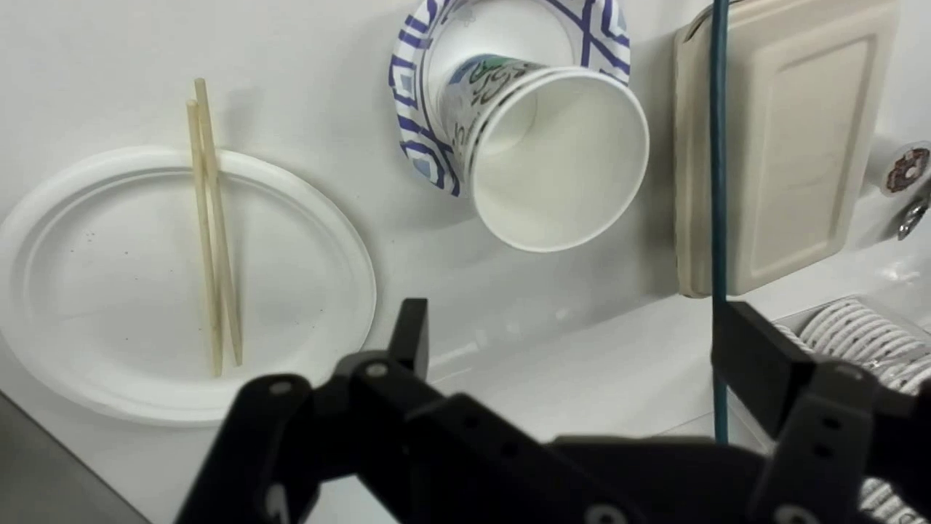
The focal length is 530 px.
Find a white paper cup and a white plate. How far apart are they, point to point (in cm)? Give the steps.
White paper cup: pixel (544, 124), depth ~ 34.6 cm
White plate: pixel (105, 324), depth ~ 35.6 cm
Offset across the image ~ 32.0 cm
Depth offset = 35.6 - 34.6 = 1.0 cm
Distance = sqrt(offset across the image**2 + depth offset**2) = sqrt(32.0**2 + 1.0**2) = 32.0 cm
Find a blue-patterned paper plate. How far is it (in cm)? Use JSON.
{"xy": [593, 22], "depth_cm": 31.7}
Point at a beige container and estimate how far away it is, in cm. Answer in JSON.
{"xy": [809, 46], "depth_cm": 31.6}
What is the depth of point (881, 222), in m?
0.535
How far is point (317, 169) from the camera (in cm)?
34.1
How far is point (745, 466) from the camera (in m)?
0.090
